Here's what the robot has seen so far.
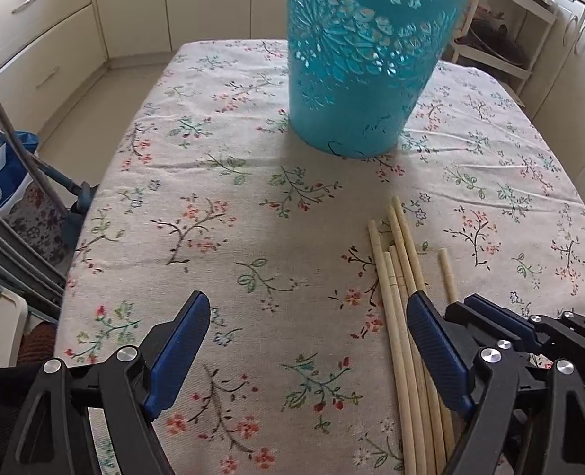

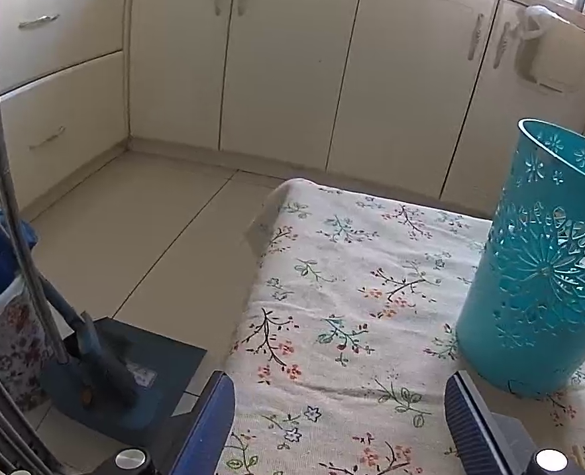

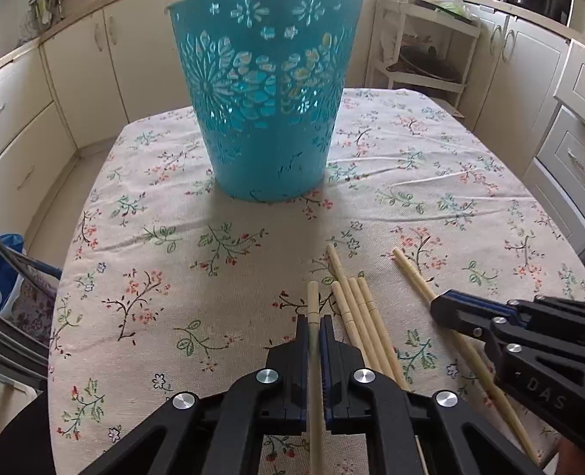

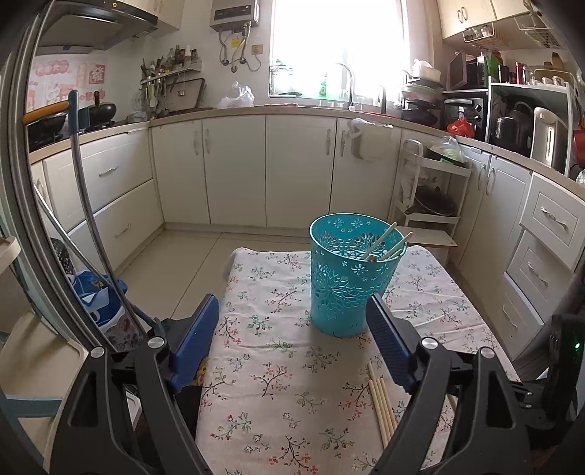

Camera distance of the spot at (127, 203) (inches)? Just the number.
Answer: 39.9
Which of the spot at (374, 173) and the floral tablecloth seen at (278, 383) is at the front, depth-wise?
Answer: floral tablecloth seen at (278, 383)
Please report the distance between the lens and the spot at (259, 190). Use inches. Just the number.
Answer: 50.6
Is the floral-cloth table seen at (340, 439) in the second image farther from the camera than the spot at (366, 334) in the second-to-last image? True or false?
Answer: True
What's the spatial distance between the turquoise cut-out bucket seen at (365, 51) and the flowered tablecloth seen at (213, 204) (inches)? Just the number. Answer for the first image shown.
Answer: 5.4
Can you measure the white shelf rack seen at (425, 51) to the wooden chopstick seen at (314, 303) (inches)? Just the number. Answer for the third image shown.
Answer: 48.1
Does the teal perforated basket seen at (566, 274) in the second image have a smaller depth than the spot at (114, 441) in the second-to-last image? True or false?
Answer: False
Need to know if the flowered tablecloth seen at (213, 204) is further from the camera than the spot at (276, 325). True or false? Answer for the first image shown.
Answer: True
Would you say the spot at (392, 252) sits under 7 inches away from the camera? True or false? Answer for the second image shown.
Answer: False
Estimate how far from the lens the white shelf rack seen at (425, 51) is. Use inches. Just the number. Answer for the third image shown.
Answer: 33.0
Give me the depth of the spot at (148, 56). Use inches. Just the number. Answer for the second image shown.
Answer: 48.5
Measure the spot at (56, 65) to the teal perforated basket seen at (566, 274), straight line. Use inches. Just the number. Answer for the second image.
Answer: 48.8
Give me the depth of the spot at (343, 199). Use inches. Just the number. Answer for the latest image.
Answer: 50.0
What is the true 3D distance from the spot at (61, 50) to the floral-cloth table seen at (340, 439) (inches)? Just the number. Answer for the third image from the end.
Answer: 47.6
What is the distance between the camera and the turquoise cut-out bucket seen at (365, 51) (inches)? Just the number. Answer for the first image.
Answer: 5.5
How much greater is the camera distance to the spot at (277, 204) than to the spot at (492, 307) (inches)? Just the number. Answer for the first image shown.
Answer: 2.2
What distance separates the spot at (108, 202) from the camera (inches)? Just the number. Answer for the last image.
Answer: 34.1
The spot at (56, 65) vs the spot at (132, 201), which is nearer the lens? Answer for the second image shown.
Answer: spot at (56, 65)
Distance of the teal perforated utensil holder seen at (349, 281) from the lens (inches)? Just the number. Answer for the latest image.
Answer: 10.1
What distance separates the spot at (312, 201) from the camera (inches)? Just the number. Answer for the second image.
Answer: 16.1
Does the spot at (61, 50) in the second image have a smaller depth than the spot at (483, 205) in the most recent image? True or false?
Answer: False
